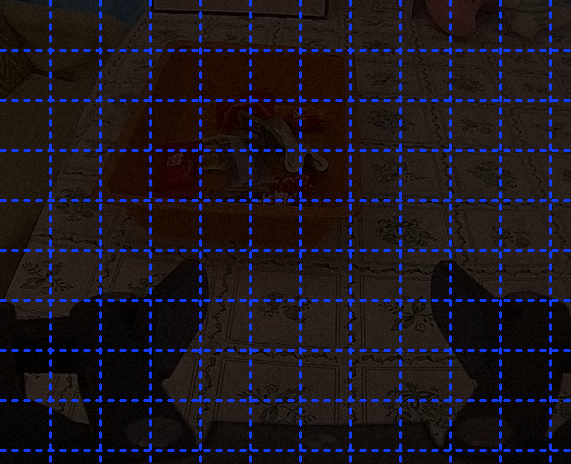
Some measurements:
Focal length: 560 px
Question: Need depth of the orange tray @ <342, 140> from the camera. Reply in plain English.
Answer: The orange tray @ <342, 140> appears at a camera distance of 50.3 centimetres.

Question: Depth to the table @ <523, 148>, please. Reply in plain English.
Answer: The distance from the camera to the table @ <523, 148> is 59.4 centimetres.

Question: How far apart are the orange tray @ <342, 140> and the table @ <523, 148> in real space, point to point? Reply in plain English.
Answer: The estimated distance from the table @ <523, 148> to the orange tray @ <342, 140> is 23.7 centimetres.

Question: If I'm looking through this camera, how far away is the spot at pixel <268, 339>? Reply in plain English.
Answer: The spot at pixel <268, 339> has a depth from the camera of 42.7 centimetres.

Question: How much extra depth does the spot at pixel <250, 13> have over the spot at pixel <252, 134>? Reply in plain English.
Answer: The distance from the camera to the spot at pixel <250, 13> minus the distance to the spot at pixel <252, 134> comes out to 22.6 centimetres.

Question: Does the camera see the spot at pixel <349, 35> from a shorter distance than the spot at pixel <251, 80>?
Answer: no

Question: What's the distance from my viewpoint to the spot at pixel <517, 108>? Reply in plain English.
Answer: Seen from the camera, the spot at pixel <517, 108> lies at a depth of 64.8 centimetres.

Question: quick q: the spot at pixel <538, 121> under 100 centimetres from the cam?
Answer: yes

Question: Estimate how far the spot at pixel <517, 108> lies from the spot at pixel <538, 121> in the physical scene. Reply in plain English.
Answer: The direct distance between the spot at pixel <538, 121> and the spot at pixel <517, 108> works out to 3.3 centimetres.

